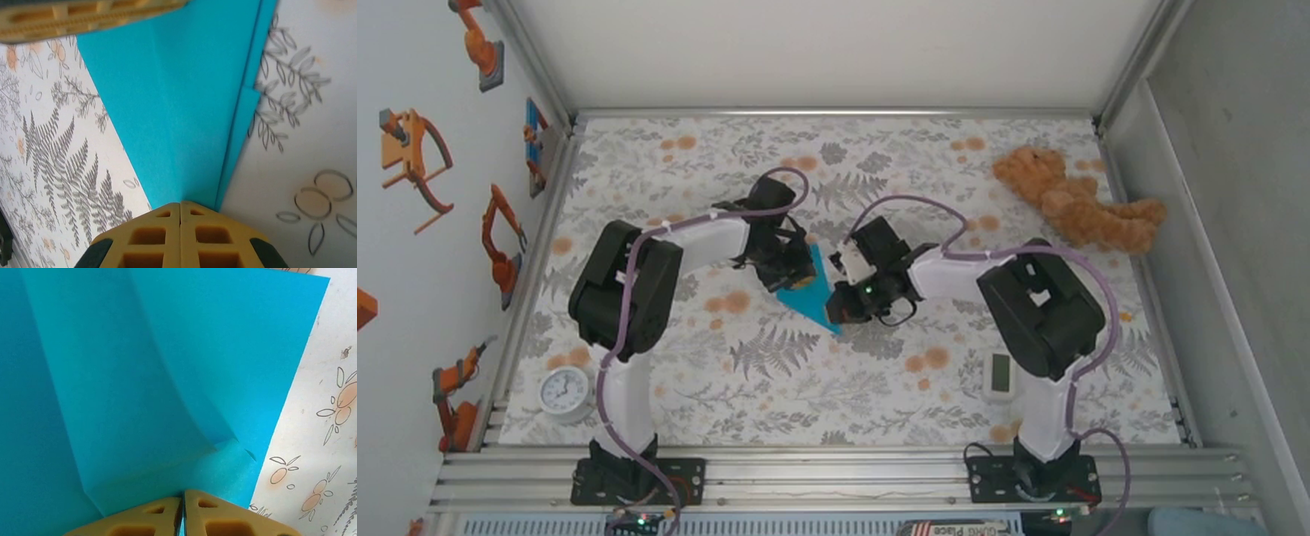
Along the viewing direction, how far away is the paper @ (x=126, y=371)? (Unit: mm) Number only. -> 64
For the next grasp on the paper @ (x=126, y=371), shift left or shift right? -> left
